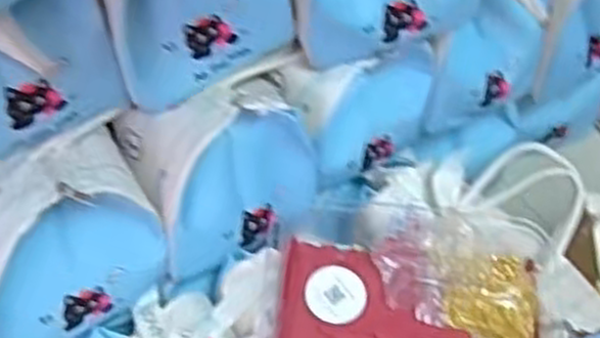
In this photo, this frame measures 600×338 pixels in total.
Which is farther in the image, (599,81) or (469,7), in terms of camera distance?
(599,81)

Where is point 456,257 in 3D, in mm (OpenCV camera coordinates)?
(149, 83, 768)

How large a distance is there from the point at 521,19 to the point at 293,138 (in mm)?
266

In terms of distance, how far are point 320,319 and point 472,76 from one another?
0.29 meters

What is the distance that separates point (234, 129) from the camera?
2.372ft

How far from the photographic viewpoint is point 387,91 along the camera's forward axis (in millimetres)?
790

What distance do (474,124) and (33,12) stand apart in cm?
52.3

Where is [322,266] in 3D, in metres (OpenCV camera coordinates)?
(0.022, 0.089, 0.753)

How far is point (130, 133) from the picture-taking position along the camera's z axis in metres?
0.74

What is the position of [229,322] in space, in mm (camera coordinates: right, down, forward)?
(-62, 138, 761)

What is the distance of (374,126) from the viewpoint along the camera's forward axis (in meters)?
0.81

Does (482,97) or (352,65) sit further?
(482,97)

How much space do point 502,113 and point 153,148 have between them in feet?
1.38

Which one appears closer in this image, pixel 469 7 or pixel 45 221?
pixel 45 221

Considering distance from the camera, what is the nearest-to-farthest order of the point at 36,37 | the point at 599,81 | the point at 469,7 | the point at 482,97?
the point at 36,37 < the point at 469,7 < the point at 482,97 < the point at 599,81

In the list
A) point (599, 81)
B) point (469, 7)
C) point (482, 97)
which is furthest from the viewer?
point (599, 81)

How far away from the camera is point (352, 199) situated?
870mm

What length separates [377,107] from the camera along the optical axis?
0.79m

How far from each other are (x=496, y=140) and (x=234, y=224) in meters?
0.35

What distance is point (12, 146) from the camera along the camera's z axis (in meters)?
0.68

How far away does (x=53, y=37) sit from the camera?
63.8 cm

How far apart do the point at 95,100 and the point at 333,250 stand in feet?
0.82

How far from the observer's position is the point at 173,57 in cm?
69.5
